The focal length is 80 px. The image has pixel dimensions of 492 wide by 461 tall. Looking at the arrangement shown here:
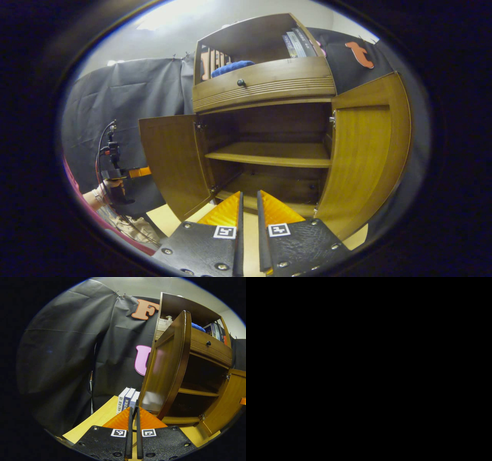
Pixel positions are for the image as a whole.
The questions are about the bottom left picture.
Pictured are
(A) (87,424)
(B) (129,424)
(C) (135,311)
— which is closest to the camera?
(B) (129,424)

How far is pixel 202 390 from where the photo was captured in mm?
320

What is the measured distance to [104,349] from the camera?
2.004 ft

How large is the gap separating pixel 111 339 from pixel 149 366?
1.429 feet

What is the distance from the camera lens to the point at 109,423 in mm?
77

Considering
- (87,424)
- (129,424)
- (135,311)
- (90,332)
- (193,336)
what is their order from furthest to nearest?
(135,311)
(90,332)
(87,424)
(193,336)
(129,424)

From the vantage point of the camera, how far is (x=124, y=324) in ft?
2.072

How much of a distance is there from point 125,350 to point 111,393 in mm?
482

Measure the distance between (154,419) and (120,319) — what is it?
0.797 metres

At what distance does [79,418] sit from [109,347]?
82.4 cm

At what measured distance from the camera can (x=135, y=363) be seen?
0.715m

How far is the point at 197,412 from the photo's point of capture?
0.374 m

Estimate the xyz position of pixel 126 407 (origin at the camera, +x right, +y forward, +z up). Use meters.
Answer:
(0.012, 0.416, -0.246)

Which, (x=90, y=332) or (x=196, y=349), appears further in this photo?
(x=90, y=332)

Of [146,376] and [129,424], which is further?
[146,376]

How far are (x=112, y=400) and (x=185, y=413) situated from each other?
0.654 meters

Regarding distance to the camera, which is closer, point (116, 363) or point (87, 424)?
point (87, 424)

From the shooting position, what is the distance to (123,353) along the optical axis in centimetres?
68.2

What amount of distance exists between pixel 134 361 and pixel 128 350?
122 mm

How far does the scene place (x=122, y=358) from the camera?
696mm

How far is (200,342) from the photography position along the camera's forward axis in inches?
8.96

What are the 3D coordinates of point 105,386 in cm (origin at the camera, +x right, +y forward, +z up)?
(-15.9, 70.5, -17.0)

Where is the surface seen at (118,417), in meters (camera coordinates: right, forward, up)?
(-0.010, 0.092, -0.074)
